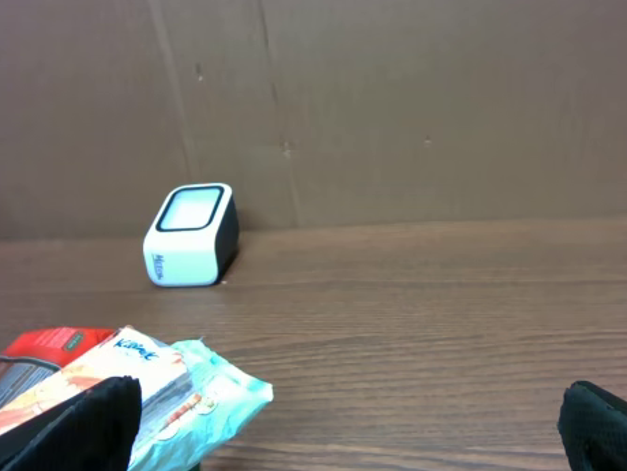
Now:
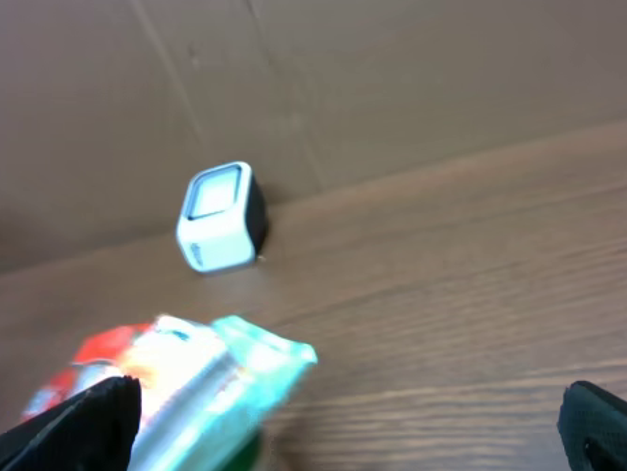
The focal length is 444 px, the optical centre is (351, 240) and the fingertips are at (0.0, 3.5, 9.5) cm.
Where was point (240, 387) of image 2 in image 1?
[193, 416]
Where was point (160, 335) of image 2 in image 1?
[119, 347]
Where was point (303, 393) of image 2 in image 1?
[246, 432]
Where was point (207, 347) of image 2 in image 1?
[168, 369]
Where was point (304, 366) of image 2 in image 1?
[260, 405]
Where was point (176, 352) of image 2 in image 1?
[134, 368]
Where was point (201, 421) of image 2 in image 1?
[147, 447]
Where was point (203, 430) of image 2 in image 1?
[147, 458]
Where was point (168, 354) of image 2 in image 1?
[124, 368]
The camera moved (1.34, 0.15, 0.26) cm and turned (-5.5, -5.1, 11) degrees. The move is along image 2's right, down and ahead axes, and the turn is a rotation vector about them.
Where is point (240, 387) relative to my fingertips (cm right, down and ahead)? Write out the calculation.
Same point in image 1: (193, 416)
Lens distortion: small
Corrected for the turn = (193, 416) rotated by (5.5, 5.1, -11) degrees = (271, 386)
Parallax in x = 271 - 240 = 31 px
Pixels from centre = 271 - 351 = -80 px
Depth = (focal length * move right - pixels from centre * move ahead) / parallax = (444 * 1.34 - (-80) * 0.26) / 31 = (594.96 - (-20.8)) / 31 = 615.76 / 31 = 19.9 cm
Right of the camera = (x - centre x) * depth / focal length = (240 - 351) * 19.9 / 444 = -5.0 cm
Down from the camera = (y - centre y) * depth / focal length = (387 - 240) * 19.9 / 444 = 6.6 cm
From the fingertips = (right, down, depth) - fingertips = (-5.0, 6.6, 19.9) - (0.0, 3.5, 9.5) = (-5.0, 3.1, 10.4) cm
Between the fingers? no
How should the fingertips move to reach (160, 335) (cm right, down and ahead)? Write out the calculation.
Same point in image 1: (119, 347)
Lens distortion: small
Corrected for the turn = (119, 347) rotated by (5.5, 5.1, -11) degrees = (190, 336)
Parallax in x = 190 - 160 = 30 px
Pixels from centre = 190 - 351 = -161 px
Depth = (focal length * move right - pixels from centre * move ahead) / parallax = (444 * 1.34 - (-161) * 0.26) / 30 = (594.96 - (-41.86)) / 30 = 636.82 / 30 = 21.2 cm
Right of the camera = (x - centre x) * depth / focal length = (160 - 351) * 21.2 / 444 = -9.1 cm
Down from the camera = (y - centre y) * depth / focal length = (335 - 240) * 21.2 / 444 = 4.5 cm
From the fingertips = (right, down, depth) - fingertips = (-9.1, 4.5, 21.2) - (0.0, 3.5, 9.5) = (-9.1, 1.0, 11.7) cm
Between the fingers? no
